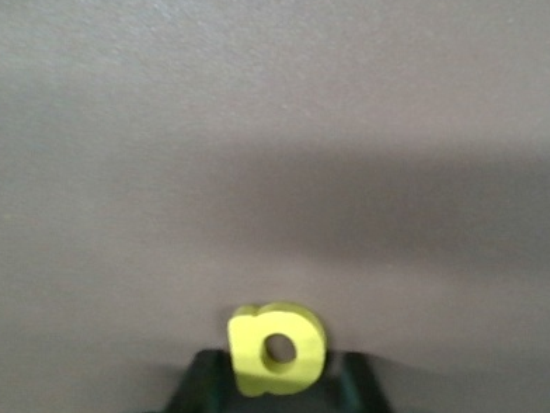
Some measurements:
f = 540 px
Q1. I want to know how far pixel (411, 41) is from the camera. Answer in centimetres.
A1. Its depth is about 13.6 centimetres.

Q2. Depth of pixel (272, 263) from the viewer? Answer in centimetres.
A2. 15.1 centimetres from the camera.

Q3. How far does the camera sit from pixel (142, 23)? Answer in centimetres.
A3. The camera is 14.3 centimetres from pixel (142, 23).

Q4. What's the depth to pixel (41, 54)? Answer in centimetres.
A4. Roughly 14.8 centimetres.

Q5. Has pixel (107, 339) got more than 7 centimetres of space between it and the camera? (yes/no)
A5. Yes.

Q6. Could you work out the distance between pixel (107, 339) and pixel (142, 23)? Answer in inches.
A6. I'd say 3.5 inches.

